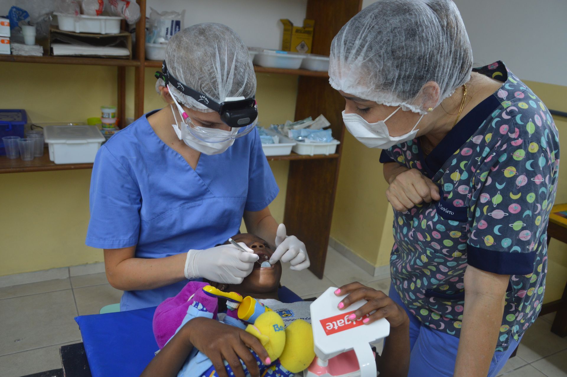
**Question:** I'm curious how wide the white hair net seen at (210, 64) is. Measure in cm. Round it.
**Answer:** It's about 20cm across.

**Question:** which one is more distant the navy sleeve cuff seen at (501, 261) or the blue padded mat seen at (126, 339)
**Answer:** The farther one is the blue padded mat.

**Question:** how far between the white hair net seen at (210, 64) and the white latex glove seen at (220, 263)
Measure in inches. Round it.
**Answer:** Just about 17in.

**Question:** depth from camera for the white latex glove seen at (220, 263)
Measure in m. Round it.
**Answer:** Maybe 1.43m.

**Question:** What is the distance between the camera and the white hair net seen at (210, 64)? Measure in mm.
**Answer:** Maybe 1361mm.

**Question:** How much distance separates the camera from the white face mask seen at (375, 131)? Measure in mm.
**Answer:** Maybe 1303mm.

